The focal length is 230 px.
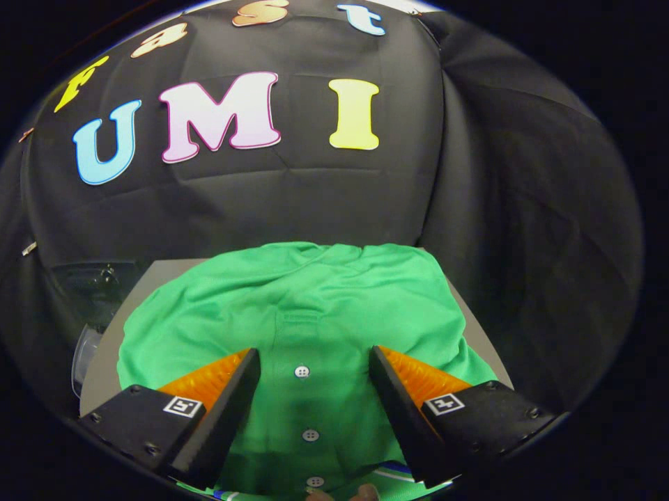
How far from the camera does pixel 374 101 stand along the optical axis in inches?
21.71

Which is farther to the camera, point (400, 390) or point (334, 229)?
point (334, 229)

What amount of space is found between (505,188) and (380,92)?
50.6cm

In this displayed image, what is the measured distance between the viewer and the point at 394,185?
2.328 ft

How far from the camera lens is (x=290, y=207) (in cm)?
68.6

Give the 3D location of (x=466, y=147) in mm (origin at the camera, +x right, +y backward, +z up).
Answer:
(448, -596, 399)

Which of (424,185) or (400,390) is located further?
(424,185)

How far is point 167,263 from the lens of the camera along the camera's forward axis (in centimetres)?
25.4

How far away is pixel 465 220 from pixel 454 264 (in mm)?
174

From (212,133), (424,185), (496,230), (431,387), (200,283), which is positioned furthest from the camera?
(424,185)

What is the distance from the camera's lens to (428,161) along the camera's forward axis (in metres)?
0.688

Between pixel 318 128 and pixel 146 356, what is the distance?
69.0 centimetres

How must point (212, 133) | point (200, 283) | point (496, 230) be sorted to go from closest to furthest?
1. point (200, 283)
2. point (212, 133)
3. point (496, 230)

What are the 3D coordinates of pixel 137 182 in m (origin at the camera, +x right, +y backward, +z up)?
(-0.596, -0.475, 0.253)

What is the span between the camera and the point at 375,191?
27.97 inches

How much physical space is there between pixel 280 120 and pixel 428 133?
484 mm

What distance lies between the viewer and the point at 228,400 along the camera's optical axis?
0.069 m

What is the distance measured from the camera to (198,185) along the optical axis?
562 mm

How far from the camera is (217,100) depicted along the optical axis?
0.440 meters

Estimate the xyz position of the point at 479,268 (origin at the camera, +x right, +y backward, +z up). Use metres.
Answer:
(0.483, -0.646, -0.064)

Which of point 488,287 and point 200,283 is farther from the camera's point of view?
point 488,287

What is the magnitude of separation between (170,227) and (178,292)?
0.595 metres

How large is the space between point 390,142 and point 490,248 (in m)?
0.494
